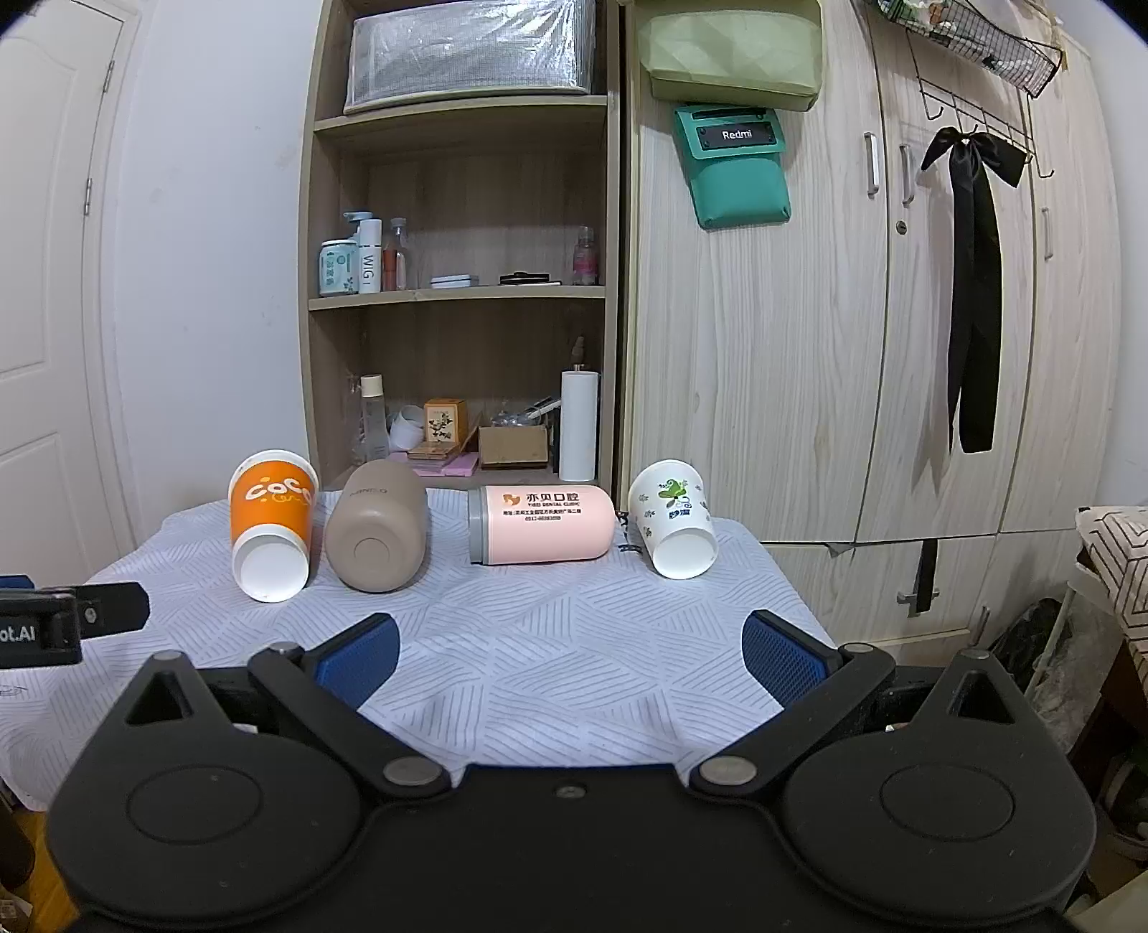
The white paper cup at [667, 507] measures 6 centimeters across.
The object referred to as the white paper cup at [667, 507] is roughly 10 centimeters long.
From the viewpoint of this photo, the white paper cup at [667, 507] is 41 centimeters away.
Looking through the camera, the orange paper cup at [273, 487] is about 38 centimeters away.
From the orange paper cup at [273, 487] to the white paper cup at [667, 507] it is 31 centimeters.
